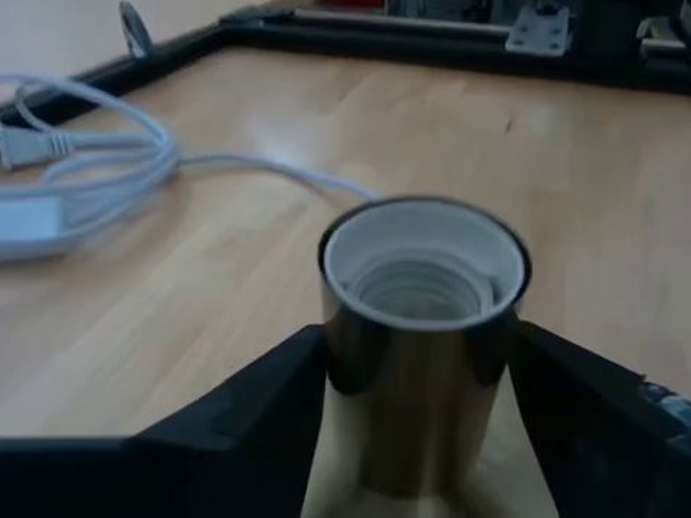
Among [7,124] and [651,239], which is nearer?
[651,239]

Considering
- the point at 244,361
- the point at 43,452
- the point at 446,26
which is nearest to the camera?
the point at 43,452

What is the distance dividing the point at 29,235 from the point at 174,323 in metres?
0.09

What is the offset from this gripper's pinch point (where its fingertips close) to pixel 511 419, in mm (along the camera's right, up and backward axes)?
(36, -31, -36)

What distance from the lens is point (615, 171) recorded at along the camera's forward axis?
26.6 cm

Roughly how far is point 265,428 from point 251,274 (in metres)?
0.14

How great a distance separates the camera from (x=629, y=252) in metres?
0.21

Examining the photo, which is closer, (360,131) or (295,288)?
(295,288)

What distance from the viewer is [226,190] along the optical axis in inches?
10.24

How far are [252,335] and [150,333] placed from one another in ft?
0.13

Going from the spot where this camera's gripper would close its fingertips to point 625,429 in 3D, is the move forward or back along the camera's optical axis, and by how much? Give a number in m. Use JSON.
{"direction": "back", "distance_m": 0.047}

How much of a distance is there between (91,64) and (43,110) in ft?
0.43

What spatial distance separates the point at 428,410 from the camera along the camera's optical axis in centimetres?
9.4

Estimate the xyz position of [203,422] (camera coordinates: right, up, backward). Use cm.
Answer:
(-1.9, -2.2, -6.3)

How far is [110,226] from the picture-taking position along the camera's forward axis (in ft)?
0.78

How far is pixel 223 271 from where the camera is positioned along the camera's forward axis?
20.6 centimetres

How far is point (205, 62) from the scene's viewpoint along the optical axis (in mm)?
444

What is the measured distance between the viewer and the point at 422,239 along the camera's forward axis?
0.10 metres

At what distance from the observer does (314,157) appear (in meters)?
0.29

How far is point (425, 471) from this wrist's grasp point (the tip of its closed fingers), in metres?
0.03

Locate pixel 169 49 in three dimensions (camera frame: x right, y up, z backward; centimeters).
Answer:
(-15.6, 18.6, -42.3)

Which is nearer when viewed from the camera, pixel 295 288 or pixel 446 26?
pixel 295 288

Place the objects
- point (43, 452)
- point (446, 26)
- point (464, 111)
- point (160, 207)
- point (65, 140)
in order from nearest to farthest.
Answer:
1. point (43, 452)
2. point (160, 207)
3. point (65, 140)
4. point (464, 111)
5. point (446, 26)

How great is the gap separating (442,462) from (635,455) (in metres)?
0.06

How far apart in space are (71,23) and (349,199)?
50.1 cm

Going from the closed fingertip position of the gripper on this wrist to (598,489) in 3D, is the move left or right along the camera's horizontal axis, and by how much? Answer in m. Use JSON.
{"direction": "right", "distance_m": 0.022}

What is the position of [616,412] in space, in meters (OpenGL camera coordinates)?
(0.039, -0.022, -0.064)
